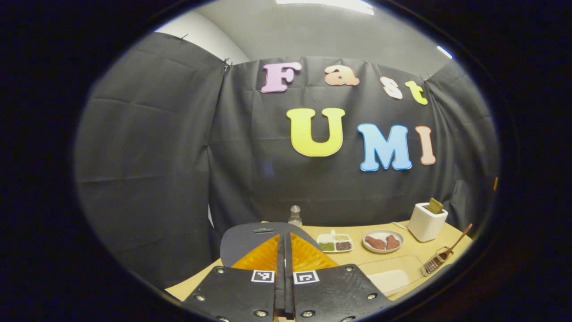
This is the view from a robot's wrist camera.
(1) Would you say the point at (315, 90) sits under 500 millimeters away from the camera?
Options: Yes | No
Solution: No
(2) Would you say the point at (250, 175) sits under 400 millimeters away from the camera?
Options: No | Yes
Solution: No
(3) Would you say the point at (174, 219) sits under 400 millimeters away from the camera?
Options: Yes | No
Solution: No
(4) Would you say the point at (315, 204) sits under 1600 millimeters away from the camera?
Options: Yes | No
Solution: Yes
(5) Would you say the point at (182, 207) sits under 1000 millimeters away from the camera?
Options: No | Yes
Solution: Yes
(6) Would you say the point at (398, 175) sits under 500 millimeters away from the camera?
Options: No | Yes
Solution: No
